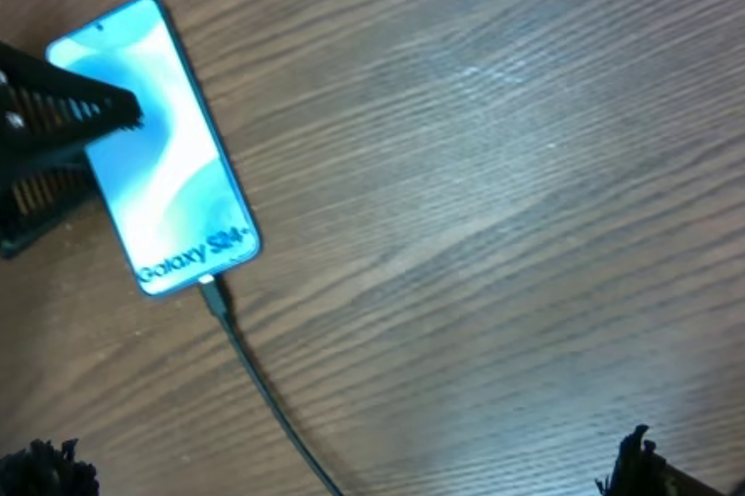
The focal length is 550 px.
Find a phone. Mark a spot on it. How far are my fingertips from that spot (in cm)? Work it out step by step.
Where the fingertips would meet: pixel (345, 475), depth ≈ 9.5 cm
Phone: pixel (162, 167), depth ≈ 30.7 cm
Ahead = object depth − fingertip depth = 30.7 − 9.5 = 21.2 cm
Right of the fingertips ≈ -10.4 cm
Down from the fingertips ≈ -9.6 cm
Straight-line distance = √(ahead² + right² + down²) = √(21.2² + (-10.4)² + (-9.6)²) = 25.5 cm
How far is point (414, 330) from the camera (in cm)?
28.8
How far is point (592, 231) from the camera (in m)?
0.258
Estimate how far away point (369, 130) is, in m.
0.283
